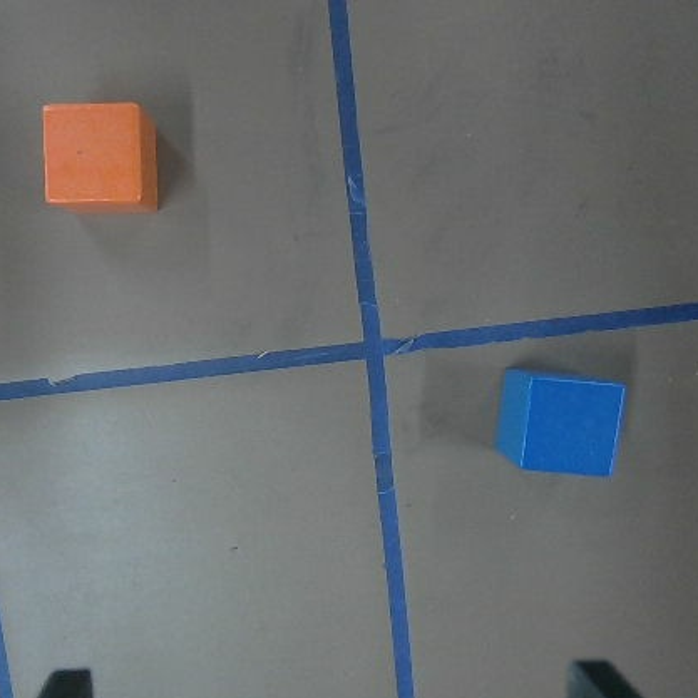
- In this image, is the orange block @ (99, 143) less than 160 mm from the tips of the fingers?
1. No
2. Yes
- 1
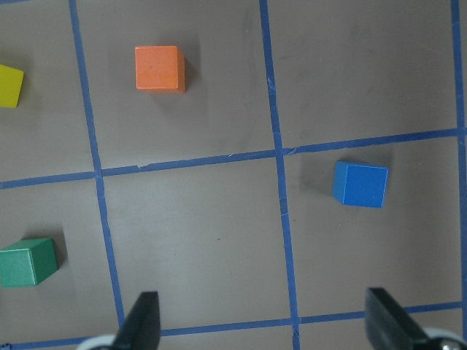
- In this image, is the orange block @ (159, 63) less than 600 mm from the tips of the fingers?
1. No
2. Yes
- 2
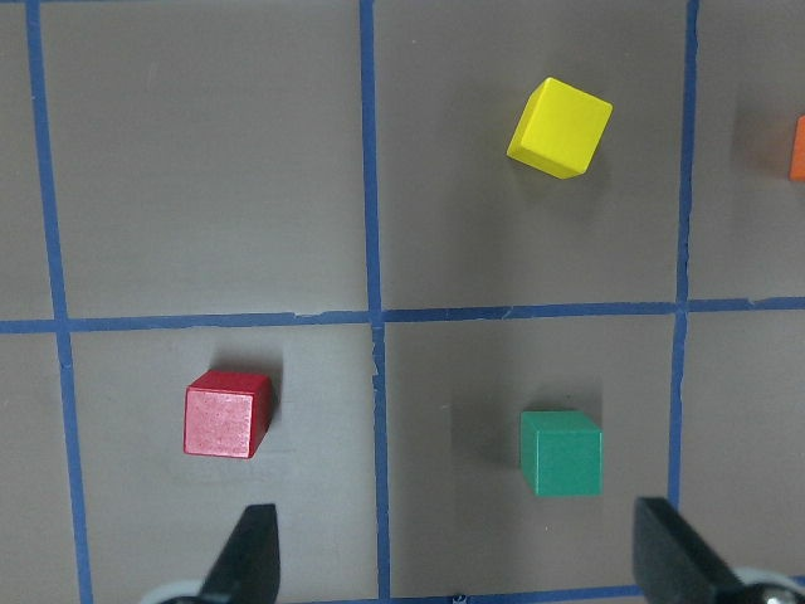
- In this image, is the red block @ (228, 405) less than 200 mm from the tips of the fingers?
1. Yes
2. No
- 2
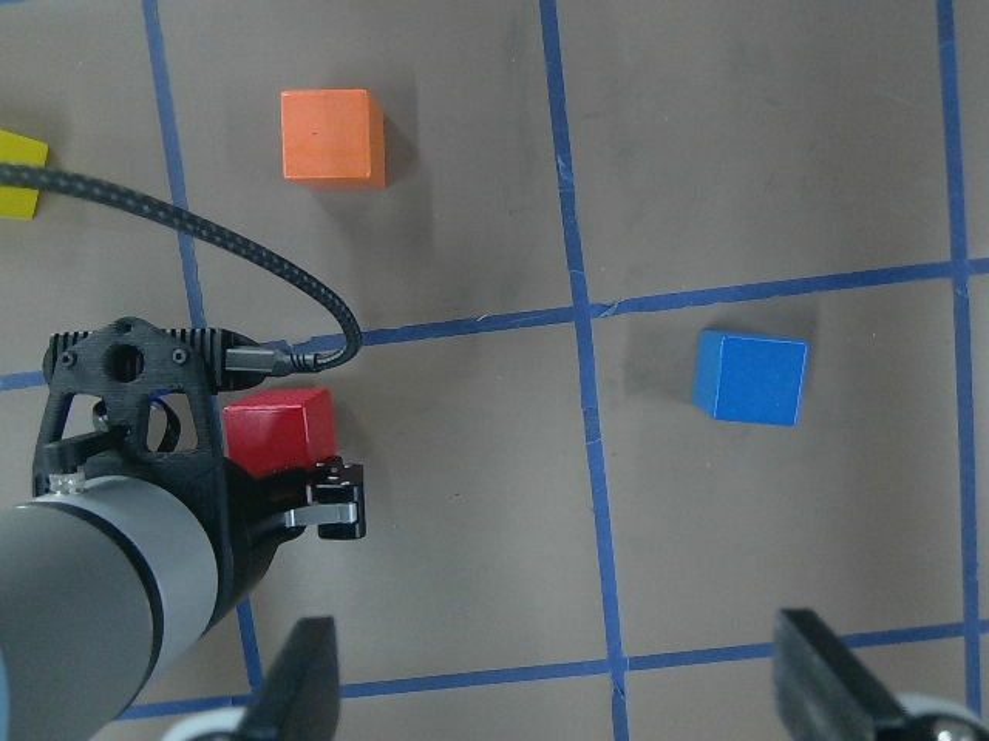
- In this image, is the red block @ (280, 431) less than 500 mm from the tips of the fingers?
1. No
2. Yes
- 2
